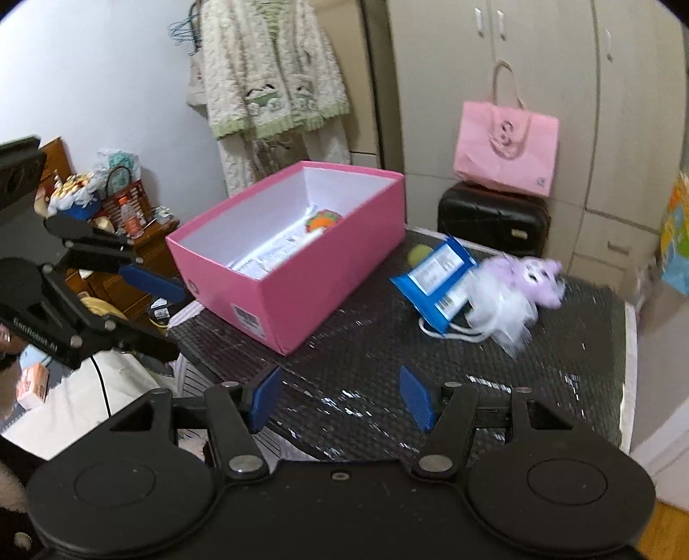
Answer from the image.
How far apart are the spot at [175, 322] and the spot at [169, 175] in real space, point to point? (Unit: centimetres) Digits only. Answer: 126.2
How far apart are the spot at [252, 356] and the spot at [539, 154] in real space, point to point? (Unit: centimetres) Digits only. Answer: 88.4
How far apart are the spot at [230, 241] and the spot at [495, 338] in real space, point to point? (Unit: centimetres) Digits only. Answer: 38.2
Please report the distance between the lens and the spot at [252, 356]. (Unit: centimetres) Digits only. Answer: 34.0
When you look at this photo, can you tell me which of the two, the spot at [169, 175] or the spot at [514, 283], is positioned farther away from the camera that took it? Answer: spot at [169, 175]
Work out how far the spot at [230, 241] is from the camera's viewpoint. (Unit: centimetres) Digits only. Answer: 45.8
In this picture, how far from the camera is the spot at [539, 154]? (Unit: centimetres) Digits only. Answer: 70.7
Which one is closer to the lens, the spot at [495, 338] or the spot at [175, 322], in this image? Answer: spot at [495, 338]
